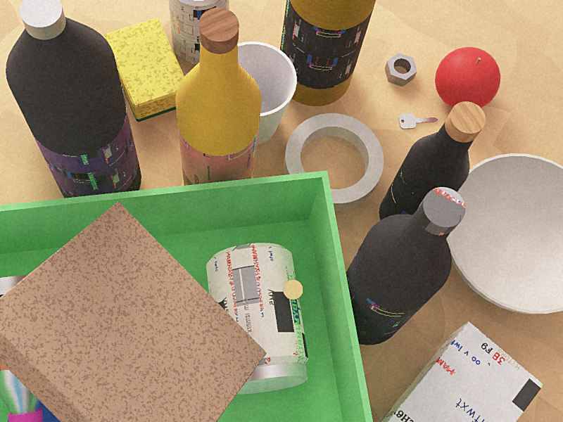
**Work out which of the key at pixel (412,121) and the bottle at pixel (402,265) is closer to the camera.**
bottle

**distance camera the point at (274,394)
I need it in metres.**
0.782

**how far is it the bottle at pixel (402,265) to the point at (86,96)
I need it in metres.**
0.283

